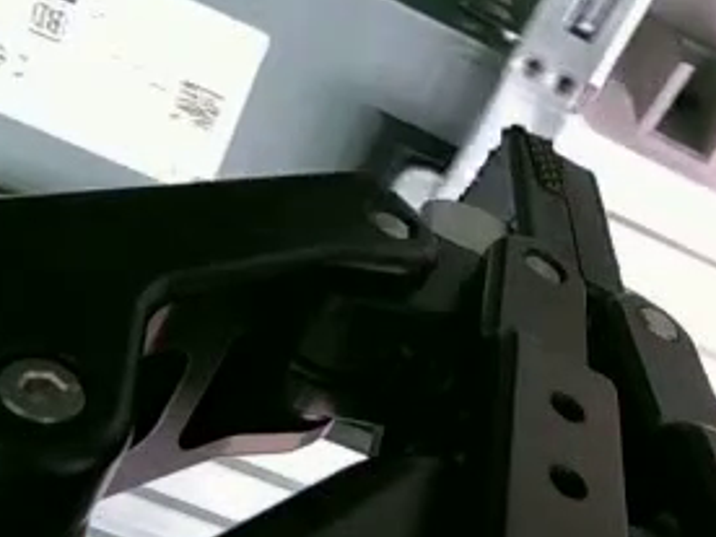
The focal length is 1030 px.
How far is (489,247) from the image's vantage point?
5.03 inches

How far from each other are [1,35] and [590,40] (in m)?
0.122

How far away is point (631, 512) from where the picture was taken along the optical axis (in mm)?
104

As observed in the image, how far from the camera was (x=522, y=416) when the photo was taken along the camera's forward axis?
0.295 ft

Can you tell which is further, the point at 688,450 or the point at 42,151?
the point at 42,151

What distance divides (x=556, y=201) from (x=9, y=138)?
0.448 feet

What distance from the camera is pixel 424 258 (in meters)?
0.117

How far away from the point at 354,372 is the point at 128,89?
12.8 cm

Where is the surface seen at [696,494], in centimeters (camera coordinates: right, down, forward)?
(3.2, 2.2, 9.5)

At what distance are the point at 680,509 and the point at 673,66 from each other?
0.830ft

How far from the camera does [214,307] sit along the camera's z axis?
3.97 inches

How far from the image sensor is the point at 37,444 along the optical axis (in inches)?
2.91

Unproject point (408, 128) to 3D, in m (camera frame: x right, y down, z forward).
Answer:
(0.011, -0.029, 0.217)

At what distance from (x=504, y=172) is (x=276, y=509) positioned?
0.085m

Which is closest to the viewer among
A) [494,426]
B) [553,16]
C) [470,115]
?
[494,426]

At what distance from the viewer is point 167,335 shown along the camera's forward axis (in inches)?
3.88

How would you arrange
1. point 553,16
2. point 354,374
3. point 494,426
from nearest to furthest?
1. point 494,426
2. point 354,374
3. point 553,16

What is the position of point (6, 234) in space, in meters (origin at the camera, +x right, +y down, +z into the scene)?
(-0.030, -0.003, 0.091)

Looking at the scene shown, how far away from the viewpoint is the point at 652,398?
110 mm

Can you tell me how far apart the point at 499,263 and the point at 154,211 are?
0.041 meters

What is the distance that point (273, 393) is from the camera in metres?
0.114

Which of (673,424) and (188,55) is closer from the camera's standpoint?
(673,424)

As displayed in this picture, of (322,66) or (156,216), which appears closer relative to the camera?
(156,216)
